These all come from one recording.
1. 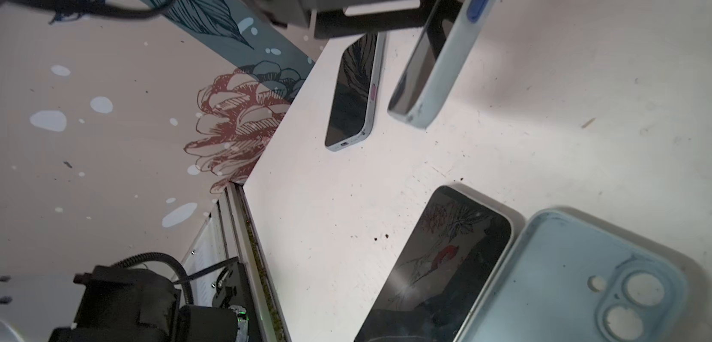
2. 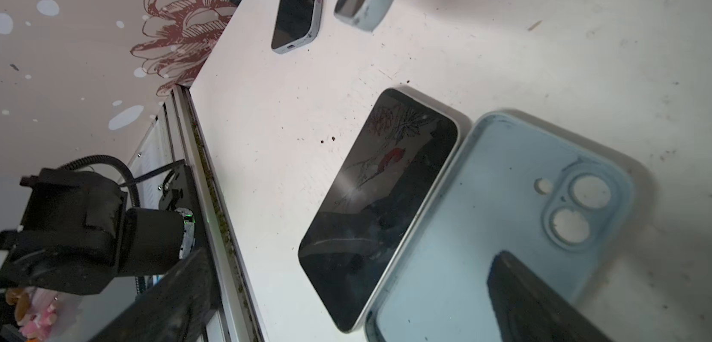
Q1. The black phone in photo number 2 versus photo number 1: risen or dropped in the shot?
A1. risen

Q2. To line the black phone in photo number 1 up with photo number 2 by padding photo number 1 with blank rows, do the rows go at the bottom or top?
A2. bottom

